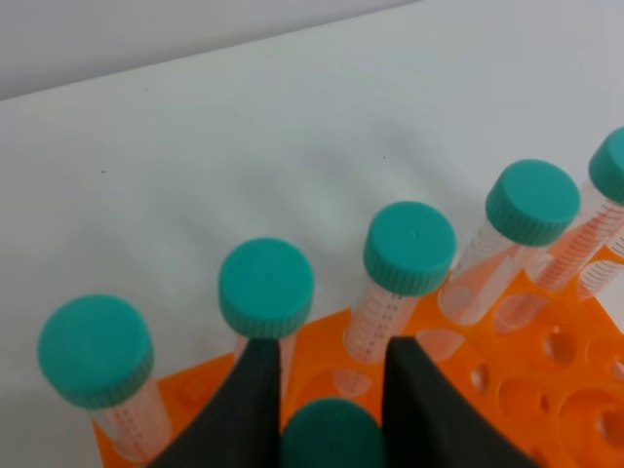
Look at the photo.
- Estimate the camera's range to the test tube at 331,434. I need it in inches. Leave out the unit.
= 4.2
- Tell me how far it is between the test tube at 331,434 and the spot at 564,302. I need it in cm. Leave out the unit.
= 11.8
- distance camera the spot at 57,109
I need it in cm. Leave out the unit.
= 28.7
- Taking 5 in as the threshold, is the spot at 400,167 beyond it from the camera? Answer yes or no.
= Yes.
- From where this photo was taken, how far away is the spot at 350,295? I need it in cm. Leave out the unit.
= 25.0
